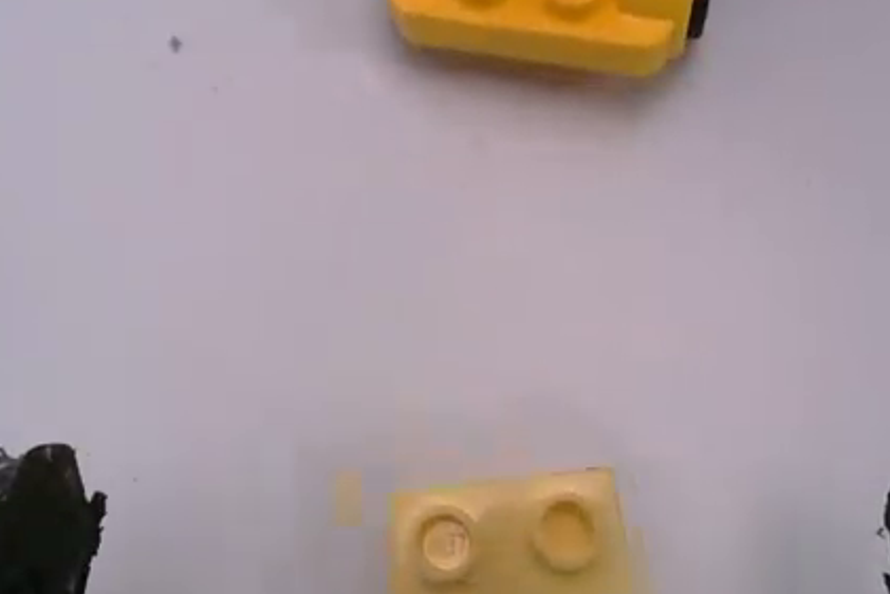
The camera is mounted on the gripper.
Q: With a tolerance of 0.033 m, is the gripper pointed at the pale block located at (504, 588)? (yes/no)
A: yes
